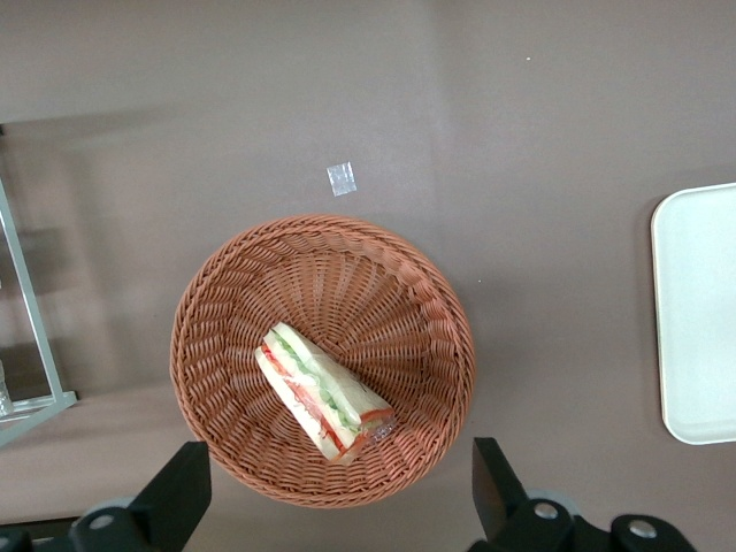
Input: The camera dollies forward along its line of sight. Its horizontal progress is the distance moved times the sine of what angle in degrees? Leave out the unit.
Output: 8
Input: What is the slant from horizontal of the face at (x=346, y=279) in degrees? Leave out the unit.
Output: 1
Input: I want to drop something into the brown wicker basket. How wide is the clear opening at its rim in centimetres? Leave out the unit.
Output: 27.6
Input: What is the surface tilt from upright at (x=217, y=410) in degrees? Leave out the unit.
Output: 26
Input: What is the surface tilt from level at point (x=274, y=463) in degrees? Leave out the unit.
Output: 63
